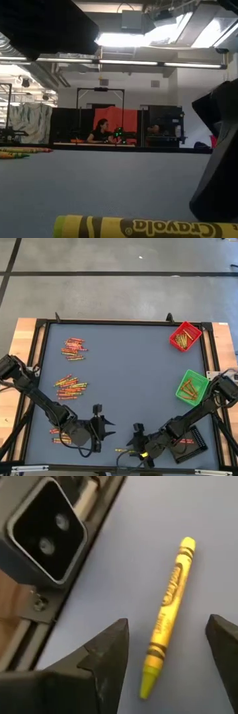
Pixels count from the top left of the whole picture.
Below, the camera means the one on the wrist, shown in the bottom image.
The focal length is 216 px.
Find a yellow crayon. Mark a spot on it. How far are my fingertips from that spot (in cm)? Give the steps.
Where the fingertips would meet: pixel (169, 630), depth ≈ 10.9 cm
Yellow crayon: pixel (165, 611), depth ≈ 10.4 cm
Ahead = object depth − fingertip depth = 10.4 − 10.9 = -0.5 cm
Right of the fingertips ≈ -0.2 cm
Down from the fingertips ≈ -1.0 cm
Distance = √(ahead² + right² + down²) = √((-0.5)² + (-0.2)² + (-1.0)²) = 1.1 cm
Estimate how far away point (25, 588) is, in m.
0.129
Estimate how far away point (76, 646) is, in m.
0.110
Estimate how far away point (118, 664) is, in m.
0.082
